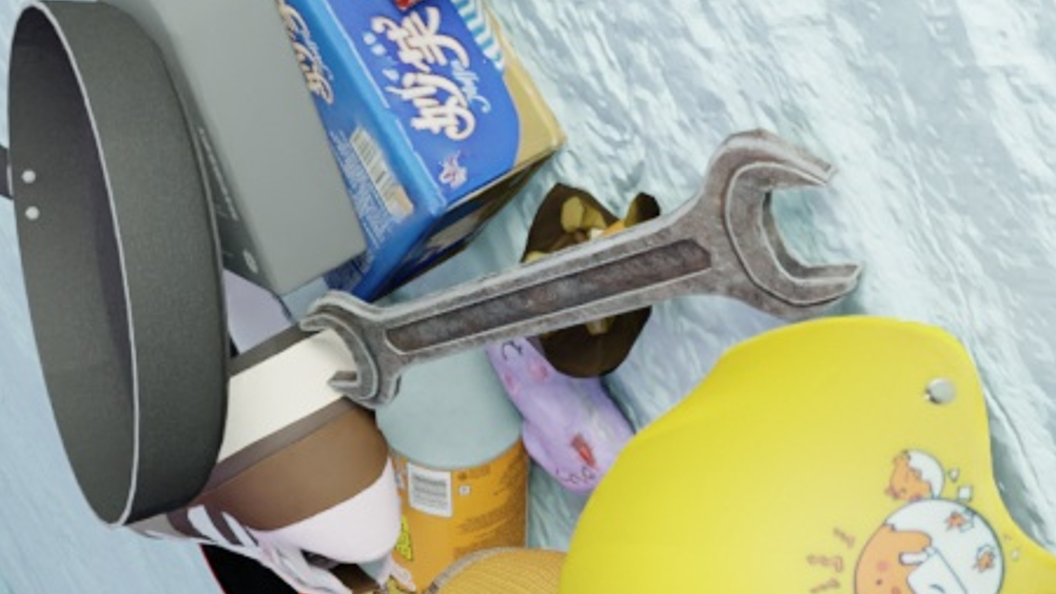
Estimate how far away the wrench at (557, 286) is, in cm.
78.0
